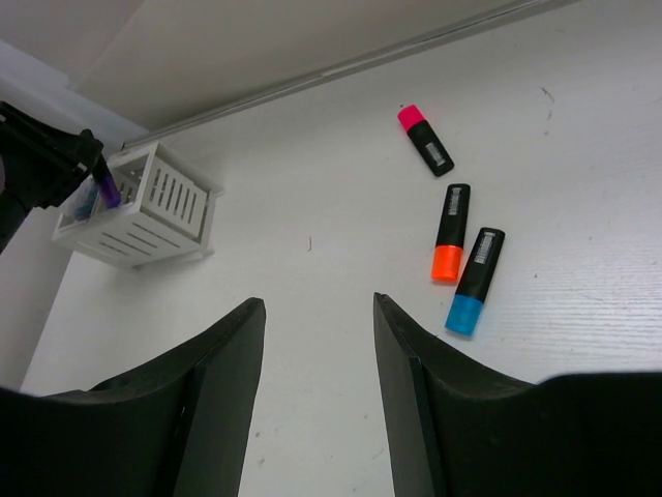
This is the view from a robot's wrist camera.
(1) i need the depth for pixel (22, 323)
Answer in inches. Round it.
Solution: 30 in
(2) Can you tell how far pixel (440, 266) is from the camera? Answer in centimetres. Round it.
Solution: 40 cm
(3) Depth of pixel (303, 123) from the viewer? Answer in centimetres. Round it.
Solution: 60 cm
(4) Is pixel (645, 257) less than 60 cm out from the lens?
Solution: Yes
